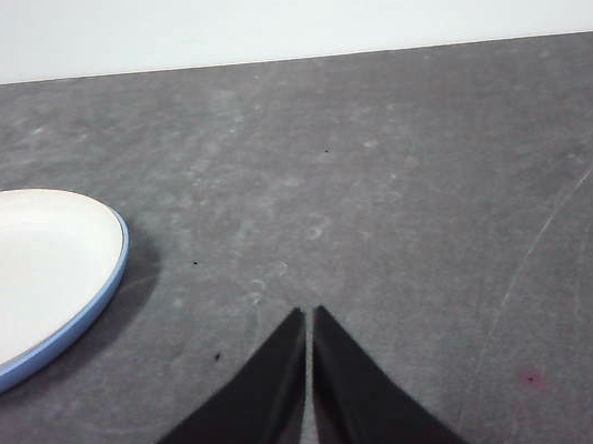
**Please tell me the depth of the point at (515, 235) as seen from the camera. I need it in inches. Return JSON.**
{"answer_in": 12.9}

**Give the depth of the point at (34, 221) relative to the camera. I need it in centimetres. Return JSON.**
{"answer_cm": 39.5}

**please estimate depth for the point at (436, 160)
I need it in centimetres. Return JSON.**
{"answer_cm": 42.1}

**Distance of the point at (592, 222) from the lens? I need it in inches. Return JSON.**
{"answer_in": 12.8}

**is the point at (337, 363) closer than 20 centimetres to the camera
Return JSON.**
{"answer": true}

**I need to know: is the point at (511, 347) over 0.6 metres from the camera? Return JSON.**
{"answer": false}

